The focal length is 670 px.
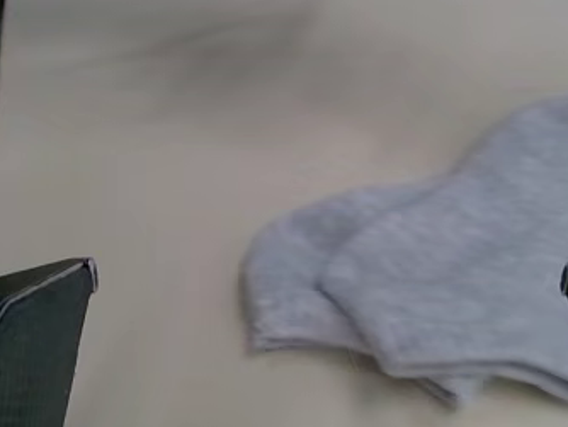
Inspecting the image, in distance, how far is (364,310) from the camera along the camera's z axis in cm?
20.9

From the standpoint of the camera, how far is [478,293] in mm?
214

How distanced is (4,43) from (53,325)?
339 mm

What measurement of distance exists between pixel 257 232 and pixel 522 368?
103 millimetres

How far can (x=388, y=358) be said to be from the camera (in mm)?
195

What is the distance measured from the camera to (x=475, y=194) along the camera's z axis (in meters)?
0.259

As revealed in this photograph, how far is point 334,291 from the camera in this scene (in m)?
0.217

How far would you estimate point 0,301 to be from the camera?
0.074 m

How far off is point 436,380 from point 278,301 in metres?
0.055

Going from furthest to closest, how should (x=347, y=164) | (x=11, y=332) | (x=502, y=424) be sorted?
(x=347, y=164) → (x=502, y=424) → (x=11, y=332)

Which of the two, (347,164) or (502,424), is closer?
(502,424)

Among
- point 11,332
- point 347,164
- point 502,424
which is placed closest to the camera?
point 11,332

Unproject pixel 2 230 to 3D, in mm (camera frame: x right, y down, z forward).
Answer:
(-106, 6, 252)

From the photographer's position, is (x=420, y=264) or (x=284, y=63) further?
(x=284, y=63)

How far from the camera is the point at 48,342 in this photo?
83 mm

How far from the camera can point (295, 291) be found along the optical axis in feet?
0.714

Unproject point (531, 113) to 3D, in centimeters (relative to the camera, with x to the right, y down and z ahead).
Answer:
(11.4, -4.6, 30.7)

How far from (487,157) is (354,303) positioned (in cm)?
10.5

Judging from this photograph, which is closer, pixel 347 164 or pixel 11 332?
pixel 11 332

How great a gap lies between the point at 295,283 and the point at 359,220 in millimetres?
41

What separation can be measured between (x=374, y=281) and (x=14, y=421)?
15.9cm

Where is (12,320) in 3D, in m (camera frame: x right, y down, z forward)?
(-0.030, 0.012, 0.073)

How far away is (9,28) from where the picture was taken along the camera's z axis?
39.4 cm
